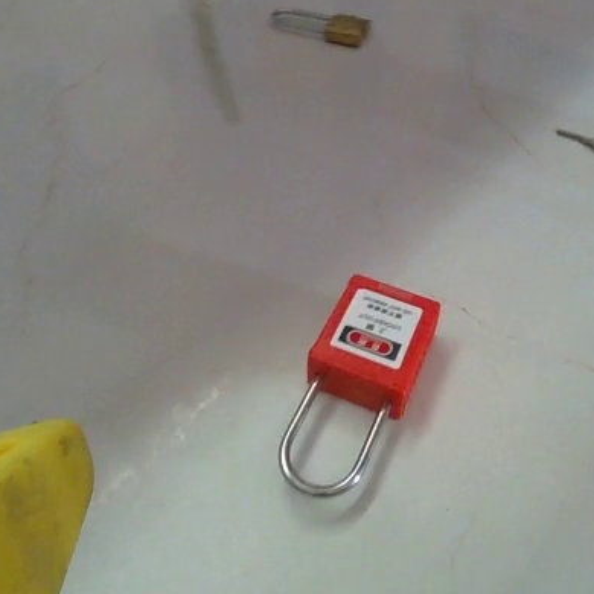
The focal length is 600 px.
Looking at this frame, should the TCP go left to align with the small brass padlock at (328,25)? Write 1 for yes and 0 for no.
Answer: 1
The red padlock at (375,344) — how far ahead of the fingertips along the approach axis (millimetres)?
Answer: Around 111 mm to go.
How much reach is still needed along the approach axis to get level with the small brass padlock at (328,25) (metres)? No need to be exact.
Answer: About 0.38 m along the axis.
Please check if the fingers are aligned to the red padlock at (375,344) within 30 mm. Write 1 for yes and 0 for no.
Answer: 0
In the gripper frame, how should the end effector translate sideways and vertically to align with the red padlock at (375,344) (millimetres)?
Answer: You'd move 3 mm to the right and 62 mm down.
